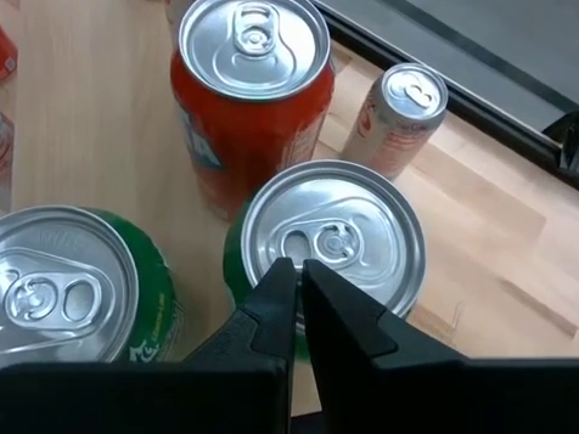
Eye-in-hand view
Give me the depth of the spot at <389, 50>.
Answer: 46.8 cm
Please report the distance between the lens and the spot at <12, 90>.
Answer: 41.2 cm
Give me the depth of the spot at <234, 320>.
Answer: 7.1 cm
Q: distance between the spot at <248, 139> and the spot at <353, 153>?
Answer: 25.9 cm
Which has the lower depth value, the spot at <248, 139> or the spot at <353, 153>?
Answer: The spot at <248, 139>
